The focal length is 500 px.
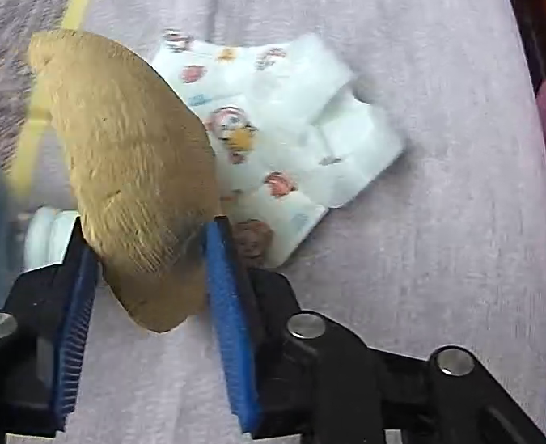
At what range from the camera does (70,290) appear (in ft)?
0.296

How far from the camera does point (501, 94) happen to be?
239 mm

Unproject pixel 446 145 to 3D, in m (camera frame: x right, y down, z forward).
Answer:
(0.083, -0.032, 0.226)

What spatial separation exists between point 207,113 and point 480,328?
0.506 feet

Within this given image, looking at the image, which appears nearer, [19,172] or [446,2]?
[19,172]

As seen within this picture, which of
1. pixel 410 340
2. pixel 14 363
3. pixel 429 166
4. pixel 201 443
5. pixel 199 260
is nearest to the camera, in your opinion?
pixel 14 363

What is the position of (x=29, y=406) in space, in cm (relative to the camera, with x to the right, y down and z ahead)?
(-3.5, 3.0, 6.7)

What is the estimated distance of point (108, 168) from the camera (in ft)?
0.376

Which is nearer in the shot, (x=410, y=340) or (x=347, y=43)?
(x=410, y=340)

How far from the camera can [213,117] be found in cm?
20.4

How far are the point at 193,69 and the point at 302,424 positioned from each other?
0.556 ft

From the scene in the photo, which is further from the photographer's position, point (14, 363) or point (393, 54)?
point (393, 54)

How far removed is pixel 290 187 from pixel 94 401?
0.115 m

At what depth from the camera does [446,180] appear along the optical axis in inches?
8.70

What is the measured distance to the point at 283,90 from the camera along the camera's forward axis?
0.674 ft

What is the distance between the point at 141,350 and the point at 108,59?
11.3cm

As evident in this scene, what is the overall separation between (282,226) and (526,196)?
0.414 ft

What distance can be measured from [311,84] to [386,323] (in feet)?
0.341

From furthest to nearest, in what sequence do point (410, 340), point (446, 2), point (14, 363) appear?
point (446, 2), point (410, 340), point (14, 363)

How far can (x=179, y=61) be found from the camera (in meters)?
0.209

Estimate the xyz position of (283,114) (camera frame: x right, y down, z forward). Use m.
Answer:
(0.005, -0.044, 0.205)

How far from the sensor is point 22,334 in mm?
76

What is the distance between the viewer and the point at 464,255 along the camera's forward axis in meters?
0.213
